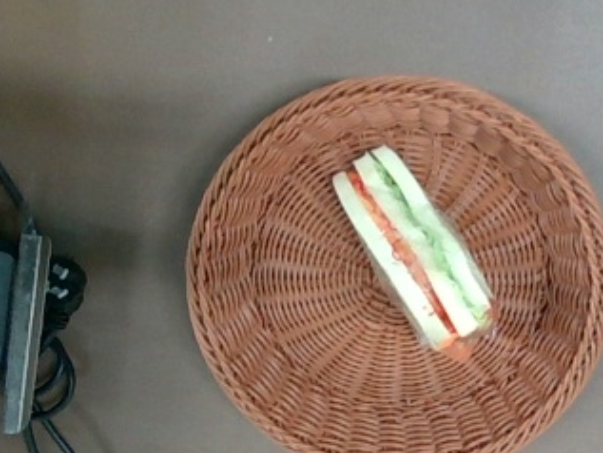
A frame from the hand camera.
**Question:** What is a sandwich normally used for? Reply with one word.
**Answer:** Eating

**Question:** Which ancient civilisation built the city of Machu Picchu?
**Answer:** Machu Picchu was built by the Inca.

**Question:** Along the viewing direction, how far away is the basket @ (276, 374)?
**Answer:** Looks like 562 mm.

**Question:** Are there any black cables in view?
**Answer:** Yes, at the left edge.

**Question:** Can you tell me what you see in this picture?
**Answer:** A wrapped sandwich lies in a round woven basket on a grey-brown surface, with a dark device and black cables at the left edge.

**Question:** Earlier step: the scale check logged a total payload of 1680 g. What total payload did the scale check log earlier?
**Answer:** 1680 g

